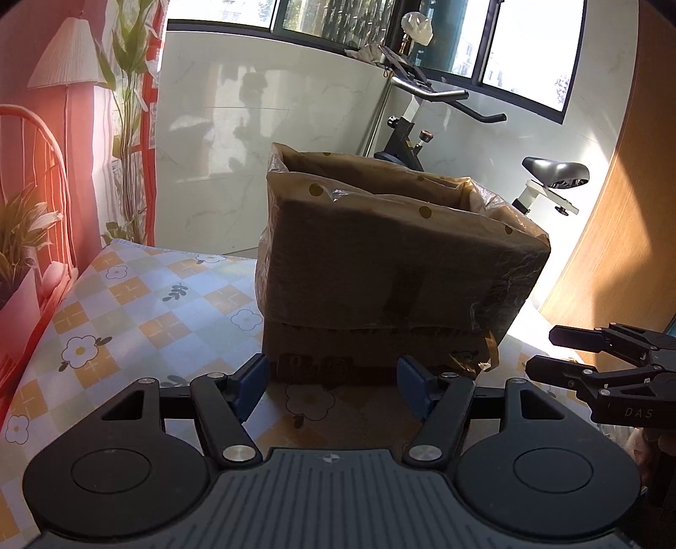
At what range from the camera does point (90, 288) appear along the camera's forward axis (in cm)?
39.1

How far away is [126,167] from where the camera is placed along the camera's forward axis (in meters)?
0.645

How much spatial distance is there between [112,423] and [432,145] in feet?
5.201

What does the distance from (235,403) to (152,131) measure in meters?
0.978

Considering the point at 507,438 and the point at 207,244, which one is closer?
the point at 507,438

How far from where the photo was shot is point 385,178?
41.5 centimetres

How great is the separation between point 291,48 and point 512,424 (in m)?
1.417

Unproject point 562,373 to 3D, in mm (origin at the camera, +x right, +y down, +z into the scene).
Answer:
(151, 57, 161)

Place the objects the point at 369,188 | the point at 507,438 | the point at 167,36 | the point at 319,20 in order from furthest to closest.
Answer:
the point at 319,20 > the point at 167,36 > the point at 369,188 > the point at 507,438

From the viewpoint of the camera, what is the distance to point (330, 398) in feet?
1.130

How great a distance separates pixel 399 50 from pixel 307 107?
69.5 cm

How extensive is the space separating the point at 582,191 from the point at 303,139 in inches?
46.50

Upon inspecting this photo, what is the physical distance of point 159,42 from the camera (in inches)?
22.99

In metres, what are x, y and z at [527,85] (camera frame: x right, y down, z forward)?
(0.881, -0.901, 1.004)

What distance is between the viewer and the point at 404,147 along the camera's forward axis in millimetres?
1180

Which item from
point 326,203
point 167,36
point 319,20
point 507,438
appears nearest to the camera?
point 507,438

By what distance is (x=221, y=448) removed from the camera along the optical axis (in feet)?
0.200

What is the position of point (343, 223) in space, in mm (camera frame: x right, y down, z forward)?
(9, -47, 239)

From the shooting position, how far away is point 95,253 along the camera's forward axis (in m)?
0.552

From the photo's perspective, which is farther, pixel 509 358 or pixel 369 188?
pixel 509 358

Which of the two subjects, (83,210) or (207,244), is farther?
(207,244)

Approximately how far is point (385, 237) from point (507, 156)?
119.7cm

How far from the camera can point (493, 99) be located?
1.059 m
